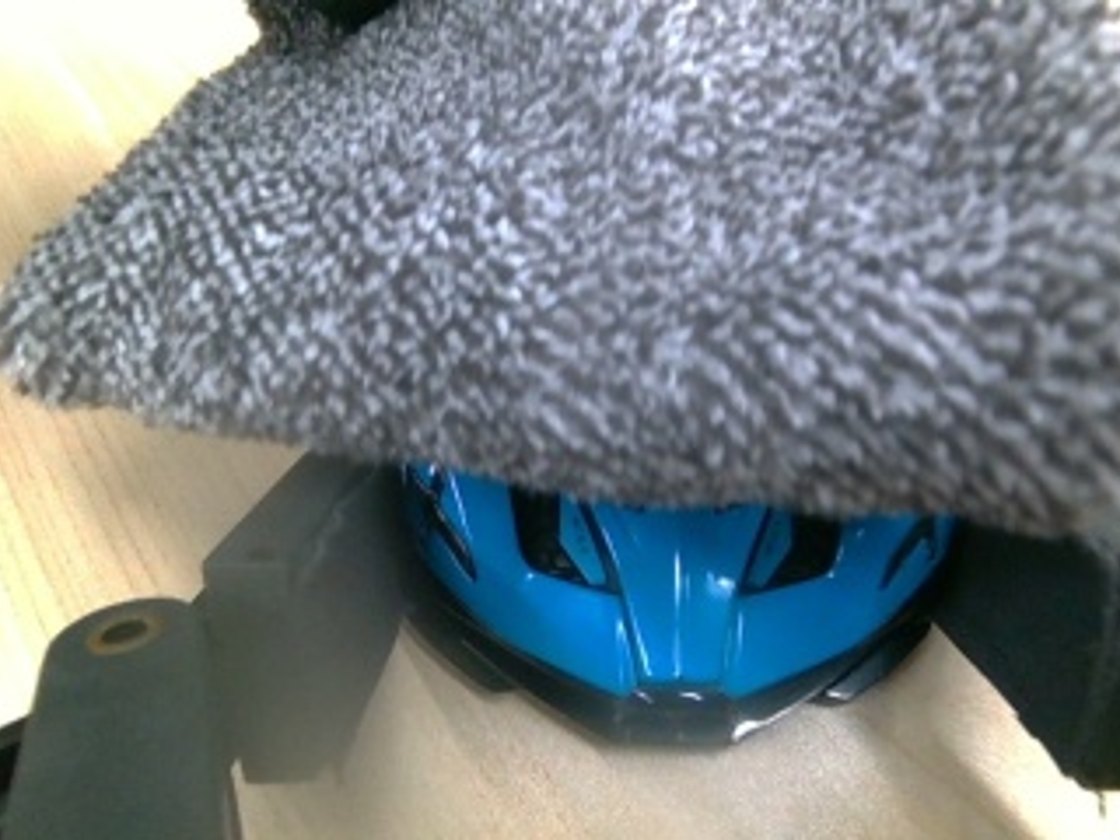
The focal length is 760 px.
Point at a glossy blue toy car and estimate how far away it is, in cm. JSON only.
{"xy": [673, 621], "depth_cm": 7.1}
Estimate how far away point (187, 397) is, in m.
0.076
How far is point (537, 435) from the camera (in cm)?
6.6
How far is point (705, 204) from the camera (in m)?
0.069
